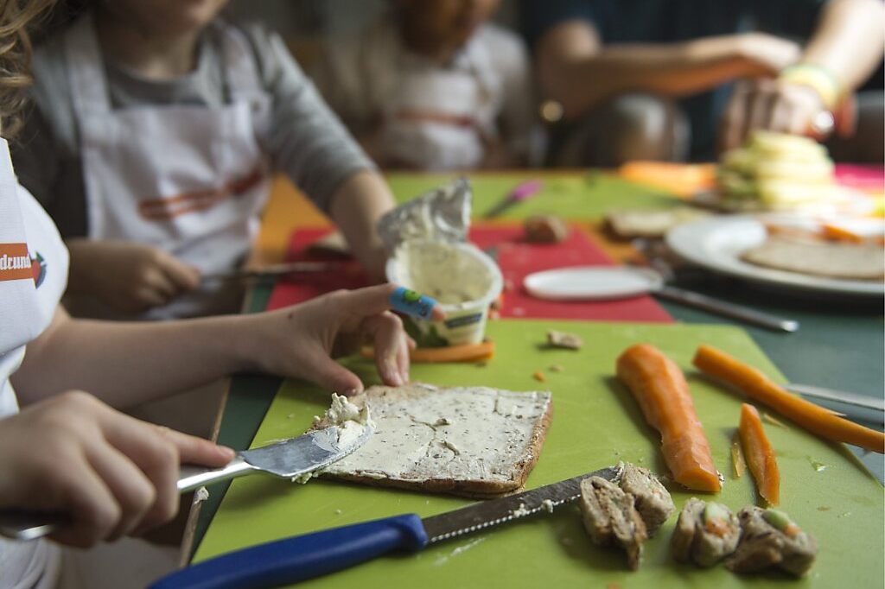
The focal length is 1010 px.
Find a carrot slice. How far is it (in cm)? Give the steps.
Position in the image: (670, 414)
Endpoints: (634, 345), (710, 490)
Span in the image = sqrt((710 - 634)**2 + (490 - 345)**2) = 164 px
True span ~ 10.0 cm
Distance = focal length * true span / span in the image = 1010 * 10.0 / 164 = 61.6 cm
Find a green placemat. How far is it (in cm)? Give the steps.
Position in the image: (549, 198)
Endpoints: (390, 182), (676, 198)
Span in the image = sqrt((676 - 390)**2 + (198 - 182)**2) = 286 px
True span ~ 32.5 cm
Distance = focal length * true span / span in the image = 1010 * 32.5 / 286 = 114.8 cm
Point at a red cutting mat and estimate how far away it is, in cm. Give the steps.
Position in the image: (512, 271)
Endpoints: (278, 282), (671, 318)
Span in the image = sqrt((671 - 278)**2 + (318 - 282)**2) = 395 px
True span ~ 33.9 cm
Distance = focal length * true span / span in the image = 1010 * 33.9 / 395 = 86.7 cm
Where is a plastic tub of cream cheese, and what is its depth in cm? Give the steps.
Position in the image: (448, 288)
Endpoints: (411, 241), (484, 335)
Span in the image = sqrt((484 - 411)**2 + (335 - 241)**2) = 119 px
True span ~ 8.8 cm
Distance = focal length * true span / span in the image = 1010 * 8.8 / 119 = 74.7 cm
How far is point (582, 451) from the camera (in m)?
0.600
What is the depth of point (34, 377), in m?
0.669
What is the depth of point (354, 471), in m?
0.568
